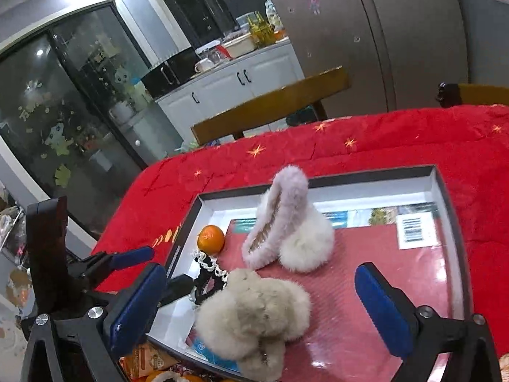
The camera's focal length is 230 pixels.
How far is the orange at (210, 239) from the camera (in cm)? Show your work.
Actual span ≈ 3.4 cm
Opposite edges: (199, 233), (224, 247)
Apparent span = √((224 − 199)² + (247 − 233)²) = 29 px
Depth = focal length × actual span ÷ apparent span = 230 × 3.4 ÷ 29 = 27.0 cm
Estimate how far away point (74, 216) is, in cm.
116.2
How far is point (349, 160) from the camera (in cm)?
29.1
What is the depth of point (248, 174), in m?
0.367
